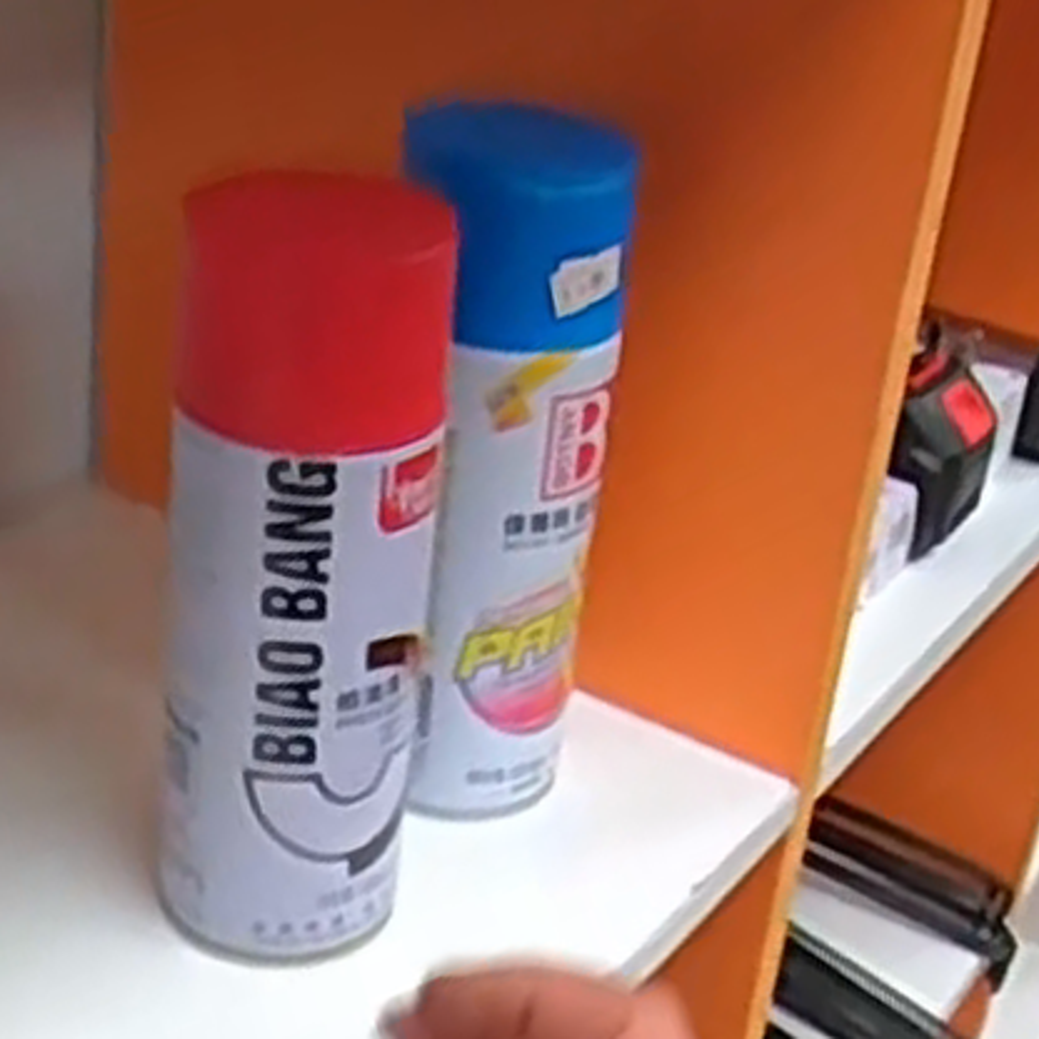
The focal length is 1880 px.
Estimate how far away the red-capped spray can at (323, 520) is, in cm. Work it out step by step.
Edge pixels: (323, 170), (283, 964)
Actual size ~ 19.7 cm
Apparent size = sqrt((323 - 283)**2 + (964 - 170)**2) = 795 px
Depth = focal length * actual size / apparent size = 1880 * 19.7 / 795 = 46.6 cm
